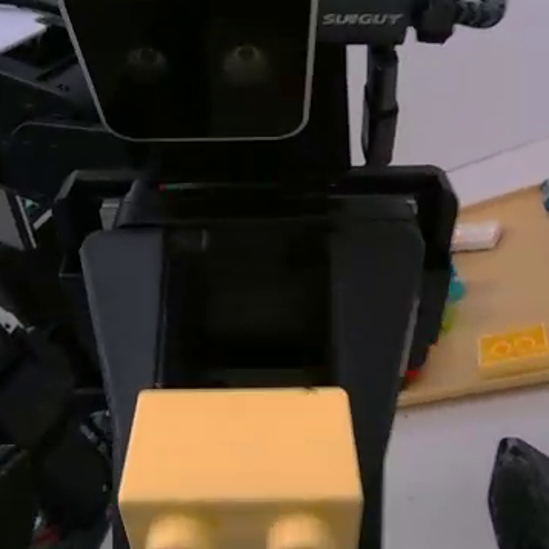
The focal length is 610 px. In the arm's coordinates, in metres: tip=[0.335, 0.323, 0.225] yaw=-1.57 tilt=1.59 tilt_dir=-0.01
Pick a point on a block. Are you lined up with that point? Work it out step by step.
Block: pixel (243, 471)
Going straight down, the gripper lands at: (260, 475)
Error right in the picture ≈ 0.003 m
Error up in the picture ≈ -0.010 m
Picture right, in the arm's axes = (cos(yaw), sin(yaw)) = (cos(-1.57), sin(-1.57)) = (0.001, -1.000)
Picture up, in the arm's axes = (-sin(yaw), cos(yaw)) = (1.000, 0.001)
Move = error right × picture right + error up × picture up = 0.003 × (0.001, -1.000) + (-0.010) × (1.000, 0.001) = (-0.010, -0.003) m
Goal = tip + move = (0.335, 0.323) + (-0.010, -0.003) = (0.325, 0.320) m
Distance to move = √((-0.010)² + (-0.003)²) = 0.010 m
Lined up (within 0.02 m)? 0.010 < 0.02, so yes
